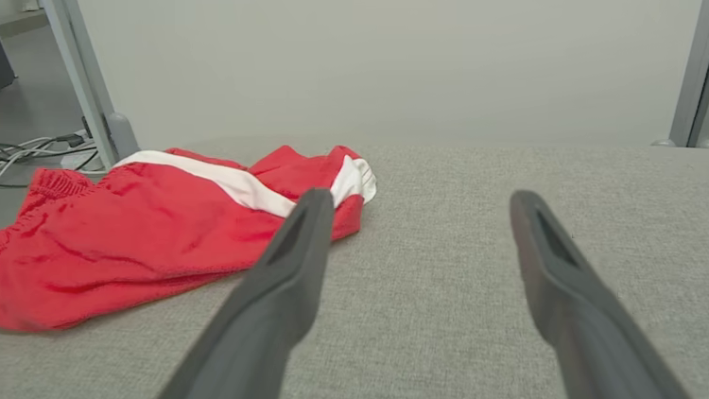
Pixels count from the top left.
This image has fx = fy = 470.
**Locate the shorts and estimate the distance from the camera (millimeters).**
(x=134, y=238), 300 millimeters

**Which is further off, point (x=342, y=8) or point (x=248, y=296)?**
point (x=342, y=8)

